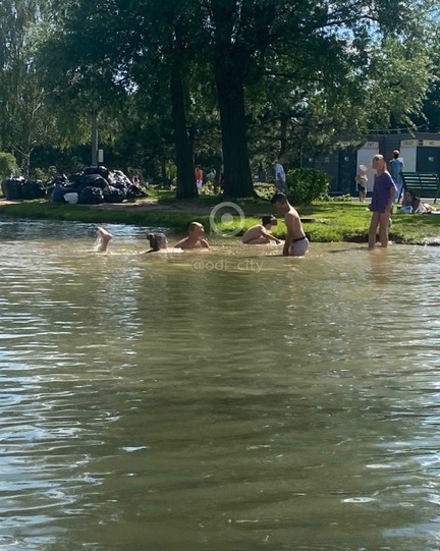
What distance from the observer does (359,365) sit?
6.94 meters

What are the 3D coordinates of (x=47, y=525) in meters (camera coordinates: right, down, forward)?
(-0.71, 1.03, 3.75)

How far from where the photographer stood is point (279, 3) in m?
27.6

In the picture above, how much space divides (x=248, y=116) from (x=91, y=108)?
7.41 m

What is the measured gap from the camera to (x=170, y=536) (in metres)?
3.61

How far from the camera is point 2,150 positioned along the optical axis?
75.6 m

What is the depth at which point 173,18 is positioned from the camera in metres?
29.0

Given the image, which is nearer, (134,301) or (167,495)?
(167,495)

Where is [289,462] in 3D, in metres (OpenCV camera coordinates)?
(0.35, 0.94, 4.53)

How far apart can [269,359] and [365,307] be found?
3431mm

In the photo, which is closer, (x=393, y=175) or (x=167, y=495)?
(x=167, y=495)

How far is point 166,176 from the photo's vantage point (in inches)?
2265

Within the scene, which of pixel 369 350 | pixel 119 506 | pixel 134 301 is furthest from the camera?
pixel 134 301

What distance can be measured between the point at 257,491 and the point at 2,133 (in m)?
60.0

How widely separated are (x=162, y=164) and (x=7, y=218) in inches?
996

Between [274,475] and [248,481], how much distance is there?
15cm

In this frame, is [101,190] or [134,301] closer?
[134,301]

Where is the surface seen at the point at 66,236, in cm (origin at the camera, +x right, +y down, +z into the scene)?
(-372, -94, 2190)

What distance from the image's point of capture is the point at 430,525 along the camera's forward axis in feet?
12.2

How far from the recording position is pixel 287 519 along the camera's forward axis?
3.77 m

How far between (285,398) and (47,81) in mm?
28337

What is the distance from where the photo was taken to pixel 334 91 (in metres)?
30.6

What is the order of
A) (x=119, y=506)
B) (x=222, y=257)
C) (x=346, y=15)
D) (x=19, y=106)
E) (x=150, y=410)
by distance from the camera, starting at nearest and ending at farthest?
1. (x=119, y=506)
2. (x=150, y=410)
3. (x=222, y=257)
4. (x=346, y=15)
5. (x=19, y=106)
